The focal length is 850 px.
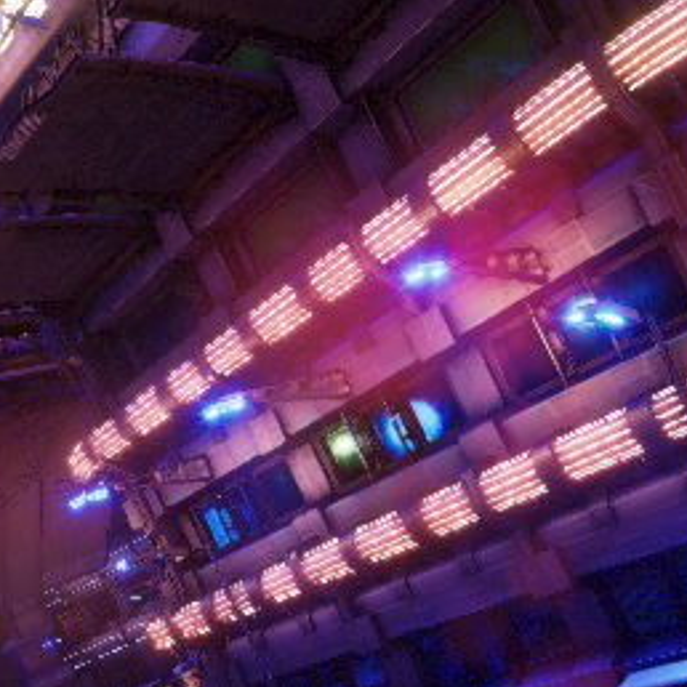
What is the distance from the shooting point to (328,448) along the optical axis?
18535 millimetres

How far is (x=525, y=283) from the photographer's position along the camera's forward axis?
1382cm

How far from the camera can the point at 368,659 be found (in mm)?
18914

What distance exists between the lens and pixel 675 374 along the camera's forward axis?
36.7 feet

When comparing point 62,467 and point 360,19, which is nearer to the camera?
point 360,19

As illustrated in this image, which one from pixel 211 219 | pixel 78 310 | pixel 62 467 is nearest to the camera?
pixel 211 219

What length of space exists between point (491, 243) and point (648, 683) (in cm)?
749

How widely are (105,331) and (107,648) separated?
4309 centimetres

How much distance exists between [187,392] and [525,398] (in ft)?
25.1

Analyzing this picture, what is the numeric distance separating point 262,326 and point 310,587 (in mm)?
5313

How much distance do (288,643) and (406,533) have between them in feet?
19.0

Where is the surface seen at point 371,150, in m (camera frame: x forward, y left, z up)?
(16.08, -0.65, 3.48)

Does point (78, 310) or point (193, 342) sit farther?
point (78, 310)

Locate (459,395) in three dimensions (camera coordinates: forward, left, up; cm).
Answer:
(1563, -222, -99)

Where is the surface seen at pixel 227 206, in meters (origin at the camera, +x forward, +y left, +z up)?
(18.33, 2.15, 2.71)

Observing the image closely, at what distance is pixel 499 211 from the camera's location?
14.0 m

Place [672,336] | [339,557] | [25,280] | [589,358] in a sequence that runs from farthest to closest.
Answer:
[25,280], [339,557], [589,358], [672,336]

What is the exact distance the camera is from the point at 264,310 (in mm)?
16864

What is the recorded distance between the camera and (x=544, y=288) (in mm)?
13719

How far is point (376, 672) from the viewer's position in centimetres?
1881

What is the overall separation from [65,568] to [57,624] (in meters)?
32.5

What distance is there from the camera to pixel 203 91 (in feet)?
49.7

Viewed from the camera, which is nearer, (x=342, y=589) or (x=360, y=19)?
(x=360, y=19)
